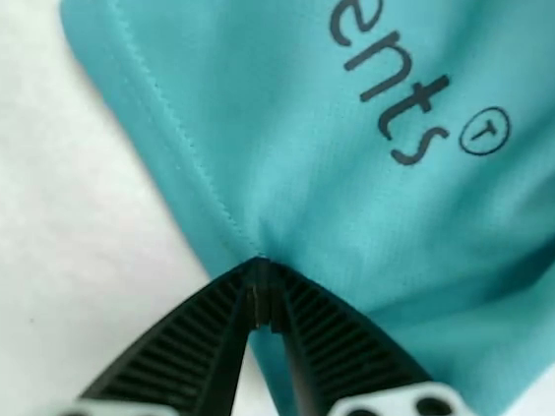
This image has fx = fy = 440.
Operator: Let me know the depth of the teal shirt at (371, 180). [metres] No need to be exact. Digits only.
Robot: 0.11
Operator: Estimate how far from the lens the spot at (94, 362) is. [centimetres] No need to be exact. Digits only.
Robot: 14
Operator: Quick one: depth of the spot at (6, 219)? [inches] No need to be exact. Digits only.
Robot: 5
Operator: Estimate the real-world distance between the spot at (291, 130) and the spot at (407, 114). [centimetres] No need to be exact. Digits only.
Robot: 3
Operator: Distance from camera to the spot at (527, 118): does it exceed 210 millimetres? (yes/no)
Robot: No.
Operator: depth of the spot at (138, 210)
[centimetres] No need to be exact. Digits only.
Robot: 12
